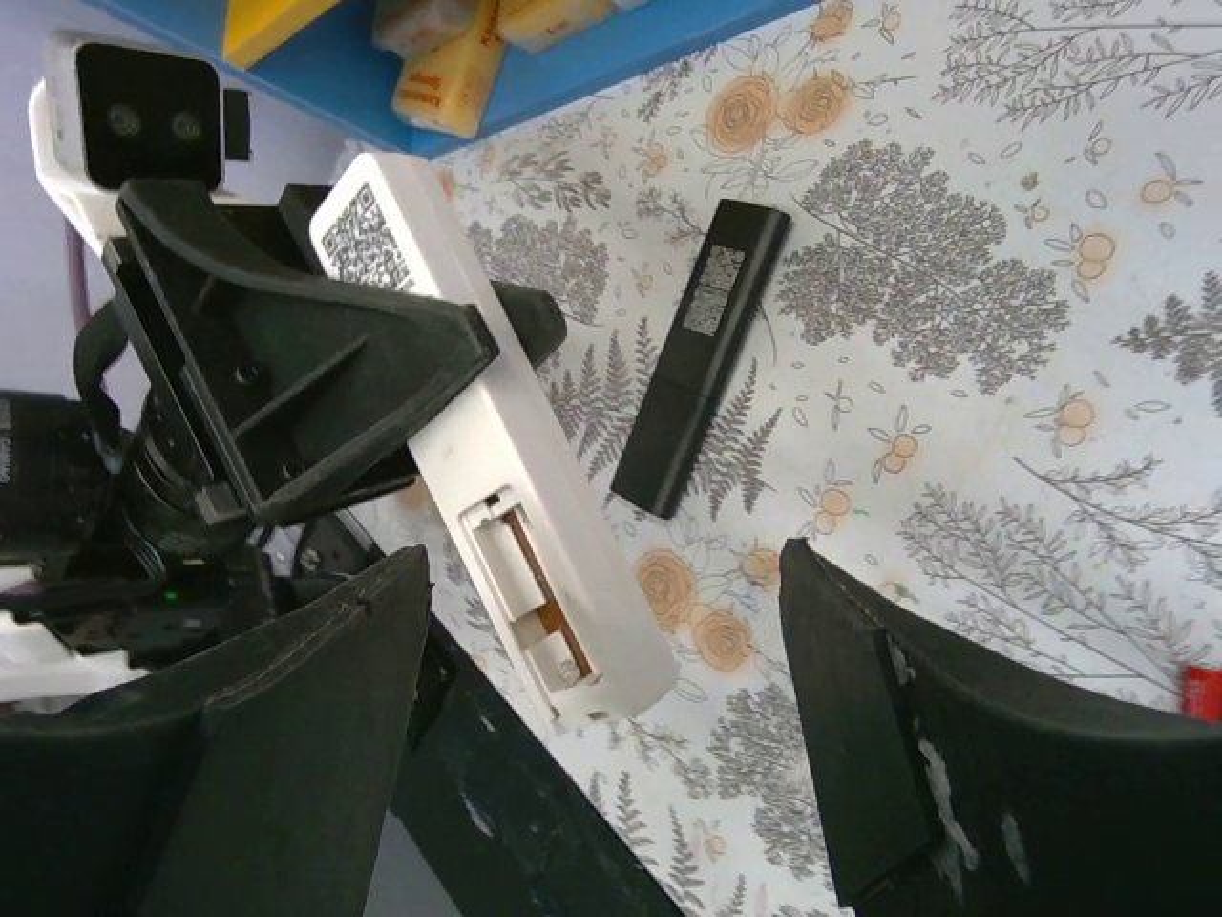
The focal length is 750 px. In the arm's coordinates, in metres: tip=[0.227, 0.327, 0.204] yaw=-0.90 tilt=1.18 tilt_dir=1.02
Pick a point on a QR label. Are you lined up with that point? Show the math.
QR label: at (358, 243)
Where the gripper would land if lowered vertically: (922, 581)
Error right in the image ≈ -0.062 m
Error up in the image ≈ 0.080 m
Image right, in the arm's axes = (cos(yaw), sin(yaw)) = (cos(-0.90), sin(-0.90)) = (0.622, -0.783)
Image up, in the arm's axes = (-sin(yaw), cos(yaw)) = (0.783, 0.622)
Move = error right × image right + error up × image up = -0.062 × (0.622, -0.783) + 0.080 × (0.783, 0.622) = (0.024, 0.098) m
Goal = tip + move = (0.227, 0.327) + (0.024, 0.098) = (0.251, 0.425) m
Length of the move = √(0.024² + 0.098²) = 0.101 m
Lined up (within 0.02 m)? 0.101 ≥ 0.02, so no
